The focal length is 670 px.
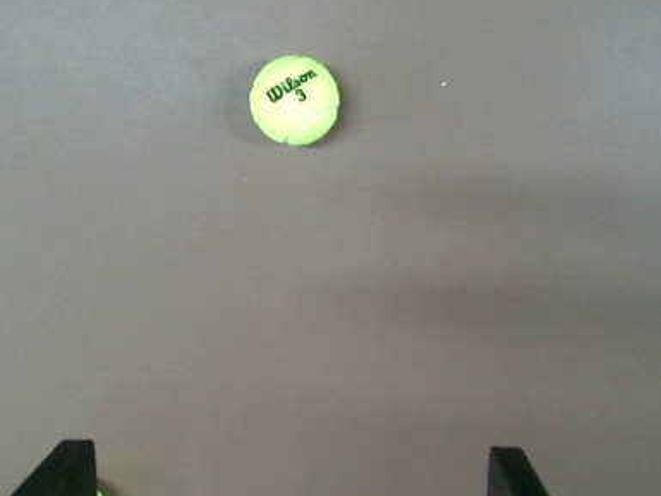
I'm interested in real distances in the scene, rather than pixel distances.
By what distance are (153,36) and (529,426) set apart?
18.52 inches

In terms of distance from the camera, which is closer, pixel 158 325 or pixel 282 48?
pixel 282 48

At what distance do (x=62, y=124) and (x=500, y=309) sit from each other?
0.41 m

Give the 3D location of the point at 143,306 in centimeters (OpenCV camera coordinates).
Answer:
(-16.4, 5.1, 58.4)

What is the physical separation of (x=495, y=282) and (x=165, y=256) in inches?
11.26

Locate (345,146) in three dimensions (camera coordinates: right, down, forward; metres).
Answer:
(0.013, -0.085, 0.556)

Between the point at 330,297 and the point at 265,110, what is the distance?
0.17 m

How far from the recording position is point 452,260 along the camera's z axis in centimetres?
57.4

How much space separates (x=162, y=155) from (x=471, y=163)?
26.0 cm

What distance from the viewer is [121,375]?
1.958ft

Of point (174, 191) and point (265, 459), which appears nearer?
point (174, 191)

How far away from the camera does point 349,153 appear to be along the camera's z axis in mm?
557

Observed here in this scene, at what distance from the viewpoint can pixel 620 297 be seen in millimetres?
580

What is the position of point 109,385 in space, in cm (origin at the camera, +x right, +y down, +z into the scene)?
(-19.8, 12.3, 59.9)

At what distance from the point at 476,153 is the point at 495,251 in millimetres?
86

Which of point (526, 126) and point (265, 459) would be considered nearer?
point (526, 126)

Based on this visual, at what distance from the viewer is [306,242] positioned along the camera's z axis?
57.2 cm

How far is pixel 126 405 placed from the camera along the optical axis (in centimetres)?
60.3

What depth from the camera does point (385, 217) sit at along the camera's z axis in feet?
1.86

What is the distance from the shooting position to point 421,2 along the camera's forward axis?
1.748 feet

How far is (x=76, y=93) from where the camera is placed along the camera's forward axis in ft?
1.80
